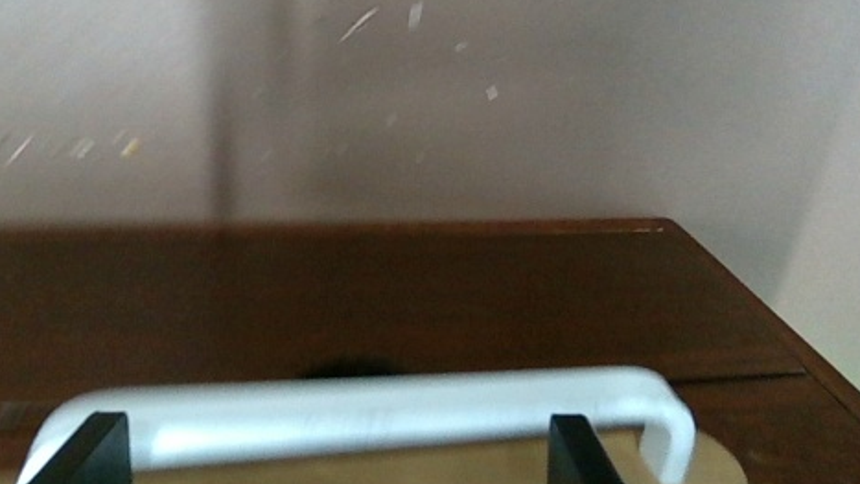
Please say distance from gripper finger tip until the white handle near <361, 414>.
Distance is 8 millimetres.
